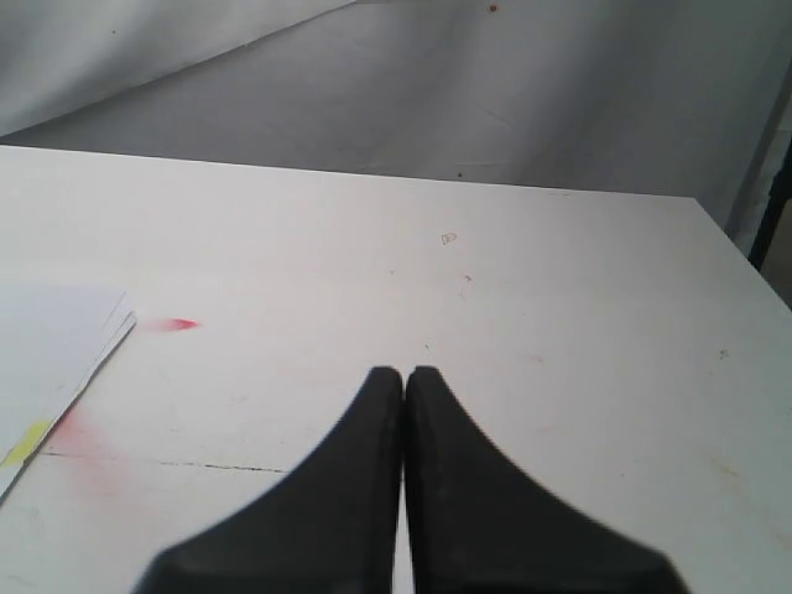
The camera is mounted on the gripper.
### Please say distance from gripper finger tip until the paper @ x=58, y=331.
37.1 centimetres

